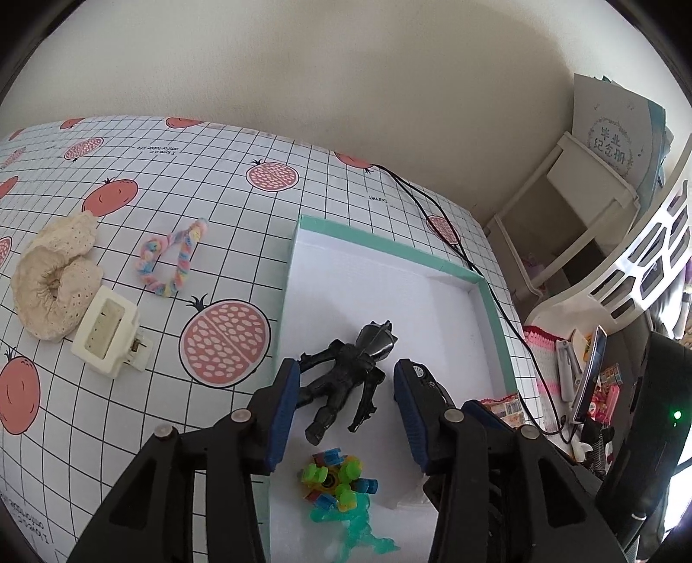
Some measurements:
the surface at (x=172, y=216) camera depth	8 inches.
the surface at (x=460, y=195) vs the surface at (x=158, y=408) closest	The surface at (x=158, y=408).
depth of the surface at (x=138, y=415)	5 inches.
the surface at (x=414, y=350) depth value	9 inches.
